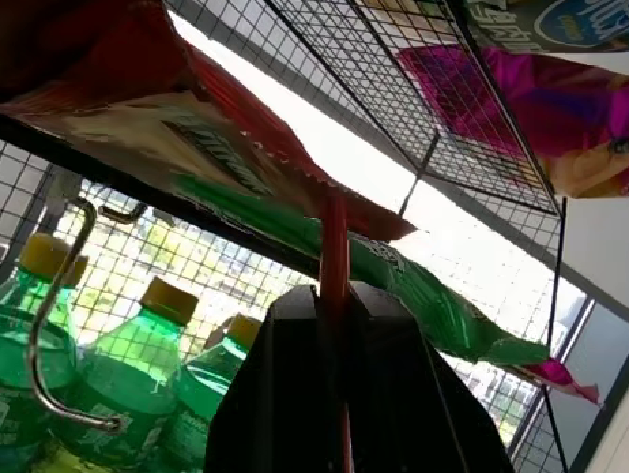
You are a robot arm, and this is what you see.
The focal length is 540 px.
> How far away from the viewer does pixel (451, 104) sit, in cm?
39.6 centimeters
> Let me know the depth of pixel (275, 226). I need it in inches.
5.5 inches
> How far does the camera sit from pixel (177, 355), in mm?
315 millimeters
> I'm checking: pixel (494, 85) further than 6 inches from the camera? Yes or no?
Yes
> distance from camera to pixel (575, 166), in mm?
367 millimeters
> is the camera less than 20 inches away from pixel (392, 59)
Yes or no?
Yes
